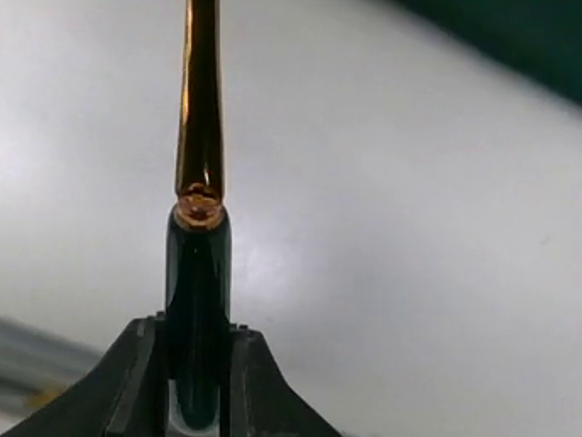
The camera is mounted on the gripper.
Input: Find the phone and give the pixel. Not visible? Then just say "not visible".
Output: not visible
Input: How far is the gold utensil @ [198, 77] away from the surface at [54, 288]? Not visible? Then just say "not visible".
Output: Looks like 0.196 m.
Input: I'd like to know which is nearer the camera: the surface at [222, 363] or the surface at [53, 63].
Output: It looks like the surface at [222, 363] is nearer.
